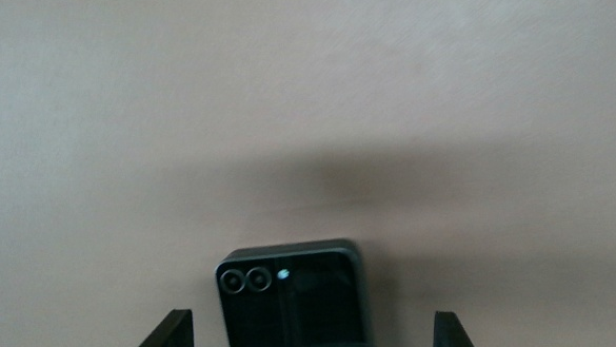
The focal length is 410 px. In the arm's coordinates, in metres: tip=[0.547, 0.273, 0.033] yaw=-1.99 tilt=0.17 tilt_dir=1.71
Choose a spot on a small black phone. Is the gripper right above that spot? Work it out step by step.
Small black phone: at (293, 299)
Where the gripper would land: (326, 289)
Gap right in the image ≈ -0.016 m
Gap up in the image ≈ -0.006 m
Image right, in the arm's axes = (cos(yaw), sin(yaw)) = (cos(-1.99), sin(-1.99)) = (-0.407, -0.913)
Image up, in the arm's axes = (-sin(yaw), cos(yaw)) = (0.913, -0.407)
Move = gap right · image right + gap up · image up = -0.016 · (-0.407, -0.913) + (-0.006) · (0.913, -0.407) = (0.001, 0.017) m
New position = tip + move = (0.547, 0.273) + (0.001, 0.017) = (0.548, 0.290) m
Distance to move = √(0.001² + 0.017²) = 0.017 m
Lined up (within 0.02 m)? 0.017 < 0.02, so yes
